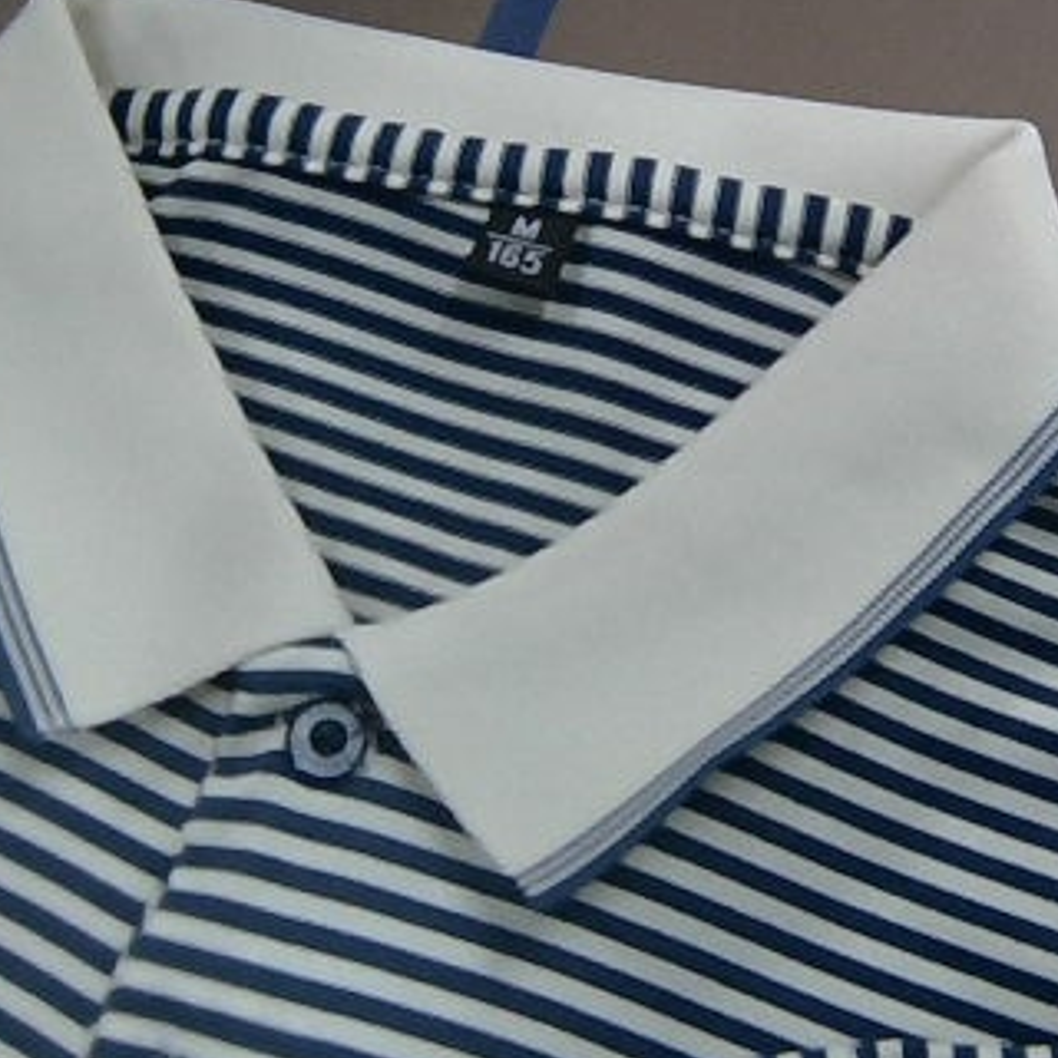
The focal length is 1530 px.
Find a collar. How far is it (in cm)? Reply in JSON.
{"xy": [137, 553], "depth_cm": 21.5}
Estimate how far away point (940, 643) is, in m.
0.214
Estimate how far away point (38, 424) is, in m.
0.222
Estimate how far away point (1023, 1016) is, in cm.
19.8
